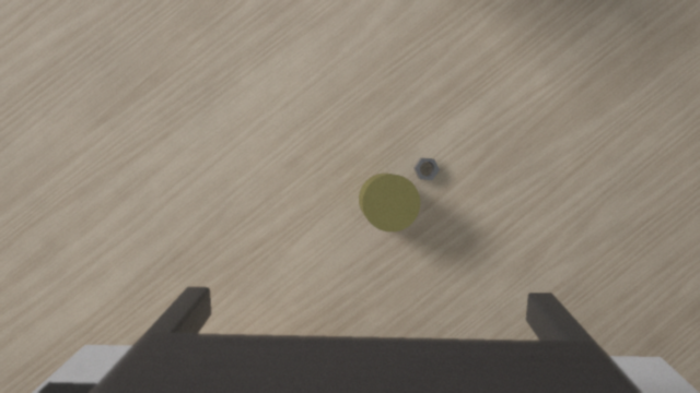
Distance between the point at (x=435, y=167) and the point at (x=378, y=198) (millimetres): 47
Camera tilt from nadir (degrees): 5
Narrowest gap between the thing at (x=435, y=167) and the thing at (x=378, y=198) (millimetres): 8
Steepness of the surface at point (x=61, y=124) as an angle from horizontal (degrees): 0
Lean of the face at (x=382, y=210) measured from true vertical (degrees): 90
